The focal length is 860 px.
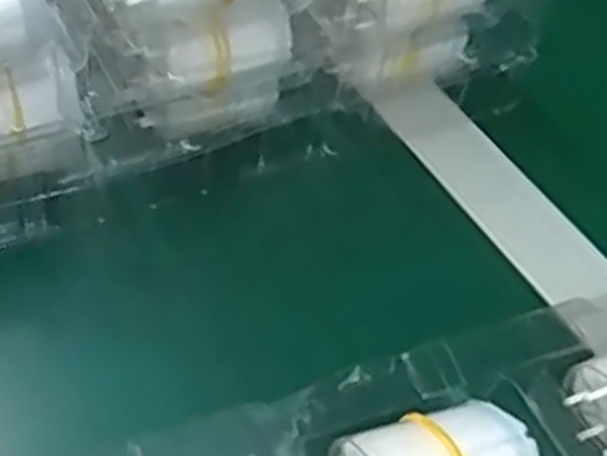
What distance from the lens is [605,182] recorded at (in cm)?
144.1

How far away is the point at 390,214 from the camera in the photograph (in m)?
0.42

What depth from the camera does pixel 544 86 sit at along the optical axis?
4.686 feet

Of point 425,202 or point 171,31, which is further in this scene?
point 425,202

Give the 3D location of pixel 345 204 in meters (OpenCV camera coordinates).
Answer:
(0.016, -0.011, 0.417)

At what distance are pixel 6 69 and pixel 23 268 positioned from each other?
0.331 ft

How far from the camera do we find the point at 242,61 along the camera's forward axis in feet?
1.14

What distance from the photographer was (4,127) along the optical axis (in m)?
0.31

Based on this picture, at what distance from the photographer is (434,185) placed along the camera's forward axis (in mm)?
426

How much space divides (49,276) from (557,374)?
7.93 inches

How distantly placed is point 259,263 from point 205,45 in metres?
0.12

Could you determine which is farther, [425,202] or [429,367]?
[425,202]

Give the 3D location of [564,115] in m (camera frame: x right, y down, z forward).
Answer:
(0.376, -0.174, 1.442)

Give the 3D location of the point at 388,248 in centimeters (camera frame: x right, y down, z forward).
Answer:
(3.6, 0.9, 42.8)

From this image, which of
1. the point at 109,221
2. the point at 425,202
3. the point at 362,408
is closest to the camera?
the point at 362,408

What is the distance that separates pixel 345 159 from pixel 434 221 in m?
0.05

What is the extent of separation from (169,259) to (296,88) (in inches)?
3.70

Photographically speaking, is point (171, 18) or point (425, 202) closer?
point (171, 18)

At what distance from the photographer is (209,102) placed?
0.36 meters

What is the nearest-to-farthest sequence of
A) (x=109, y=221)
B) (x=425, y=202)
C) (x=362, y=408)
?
(x=362, y=408) → (x=109, y=221) → (x=425, y=202)

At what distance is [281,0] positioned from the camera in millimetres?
334

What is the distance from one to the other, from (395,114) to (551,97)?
1.07 meters

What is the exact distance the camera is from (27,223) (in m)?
0.34
